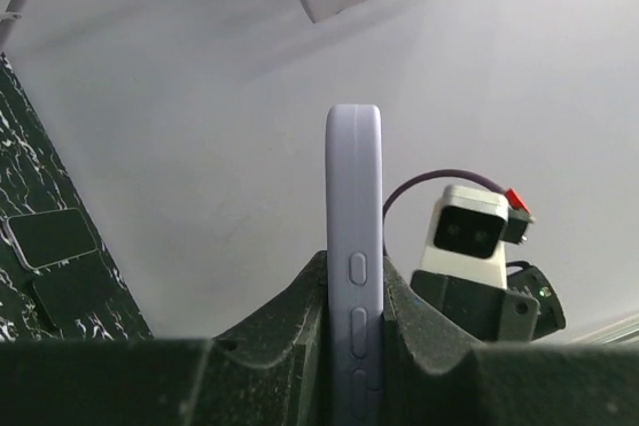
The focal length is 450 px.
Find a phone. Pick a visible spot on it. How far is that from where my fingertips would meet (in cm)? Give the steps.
Where the fingertips would meet: at (352, 264), depth ≈ 14.9 cm
Phone: at (352, 125), depth ≈ 10.0 cm
Forward = object depth − fingertip depth = 10.0 − 14.9 = -4.9 cm
Right of the fingertips ≈ 0.1 cm
Down from the fingertips ≈ -3.7 cm
Straight-line distance = √(forward² + right² + down²) = √((-4.9)² + 0.1² + (-3.7)²) = 6.1 cm
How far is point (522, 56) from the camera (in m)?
0.717
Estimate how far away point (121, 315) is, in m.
0.697
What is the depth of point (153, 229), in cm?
74.9
